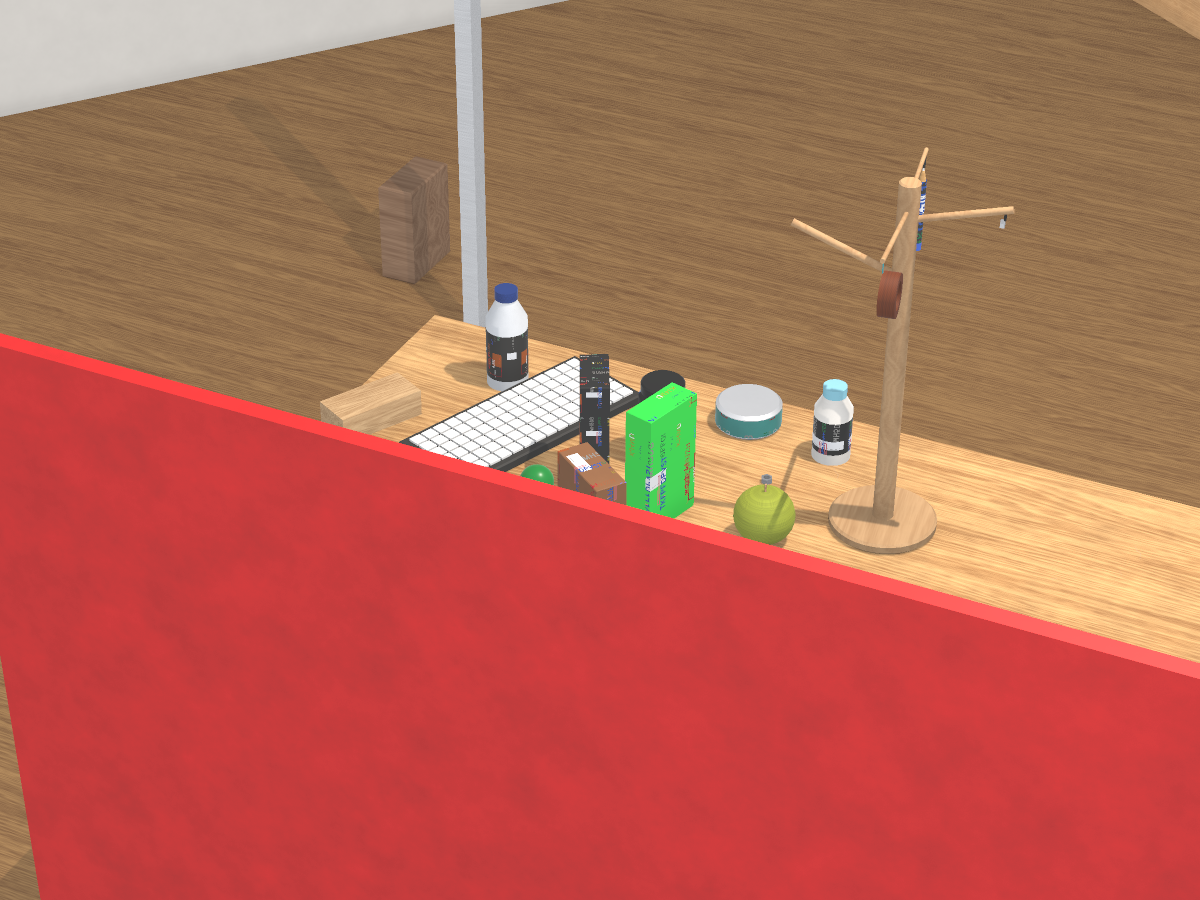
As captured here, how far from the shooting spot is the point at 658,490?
295.7 centimetres

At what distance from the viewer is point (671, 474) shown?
2966mm

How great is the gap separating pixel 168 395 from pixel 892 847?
2.593 ft

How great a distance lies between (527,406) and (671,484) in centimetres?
29.2

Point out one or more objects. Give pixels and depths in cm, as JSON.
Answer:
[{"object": "can", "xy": [748, 411], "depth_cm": 314.4}, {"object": "block", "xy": [373, 405], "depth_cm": 315.0}]

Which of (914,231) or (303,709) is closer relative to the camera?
(303,709)

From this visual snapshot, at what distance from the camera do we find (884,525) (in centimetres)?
297.7

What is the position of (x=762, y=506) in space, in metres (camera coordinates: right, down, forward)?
(0.191, 0.066, 2.925)

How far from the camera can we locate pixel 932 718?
84.19 inches

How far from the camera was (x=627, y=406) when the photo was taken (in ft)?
10.517

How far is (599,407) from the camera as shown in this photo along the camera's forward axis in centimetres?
298.2

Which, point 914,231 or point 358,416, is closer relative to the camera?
point 914,231

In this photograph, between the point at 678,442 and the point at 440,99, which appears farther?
the point at 440,99

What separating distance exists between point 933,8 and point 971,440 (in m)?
1.951

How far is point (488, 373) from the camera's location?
10.655ft

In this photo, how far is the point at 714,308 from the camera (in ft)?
16.378

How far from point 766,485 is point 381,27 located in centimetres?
335.9

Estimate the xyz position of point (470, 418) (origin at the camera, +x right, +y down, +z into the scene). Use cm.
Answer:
(-16.4, -4.0, 316.3)
